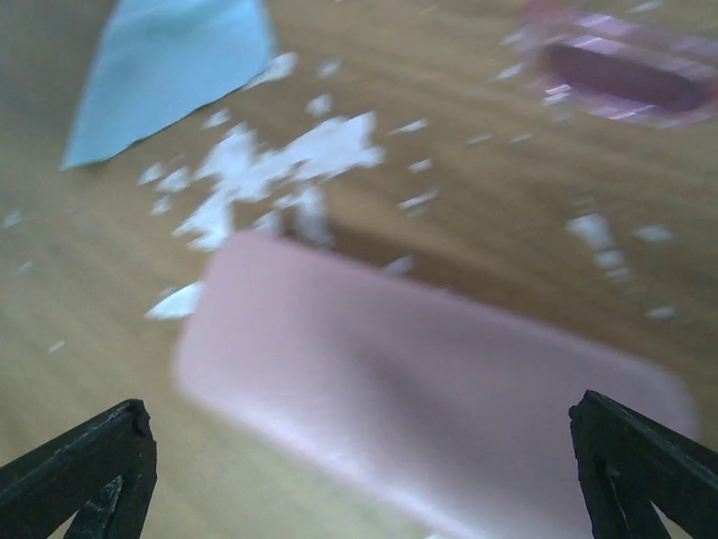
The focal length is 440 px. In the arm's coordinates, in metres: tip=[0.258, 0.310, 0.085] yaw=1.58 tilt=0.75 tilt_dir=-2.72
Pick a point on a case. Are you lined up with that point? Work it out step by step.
Case: pixel (426, 393)
Spot straight below the gripper: (414, 404)
Gap right in the image ≈ 0.003 m
Gap up in the image ≈ 0.003 m
Image right, in the arm's axes = (cos(yaw), sin(yaw)) = (cos(1.58), sin(1.58)) = (-0.009, 1.000)
Image up, in the arm's axes = (-sin(yaw), cos(yaw)) = (-1.000, -0.009)
Move = gap right × image right + gap up × image up = 0.003 × (-0.009, 1.000) + 0.003 × (-1.000, -0.009) = (-0.003, 0.003) m
Target = tip + move = (0.258, 0.310) + (-0.003, 0.003) = (0.255, 0.313) m
Length of the move = √((-0.003)² + 0.003²) = 0.004 m
Lined up (within 0.02 m)? 0.004 < 0.02, so yes
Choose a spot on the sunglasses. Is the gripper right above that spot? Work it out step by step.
Sunglasses: pixel (628, 67)
Spot straight below the gripper: (414, 404)
Gap right in the image ≈ 0.078 m
Gap up in the image ≈ 0.117 m
Image right, in the arm's axes = (cos(yaw), sin(yaw)) = (cos(1.58), sin(1.58)) = (-0.009, 1.000)
Image up, in the arm's axes = (-sin(yaw), cos(yaw)) = (-1.000, -0.009)
Move = gap right × image right + gap up × image up = 0.078 × (-0.009, 1.000) + 0.117 × (-1.000, -0.009) = (-0.118, 0.077) m
Target = tip + move = (0.258, 0.310) + (-0.118, 0.077) = (0.140, 0.387) m
Length of the move = √((-0.118)² + 0.077²) = 0.141 m
Lined up (within 0.02 m)? 0.141 ≥ 0.02, so no
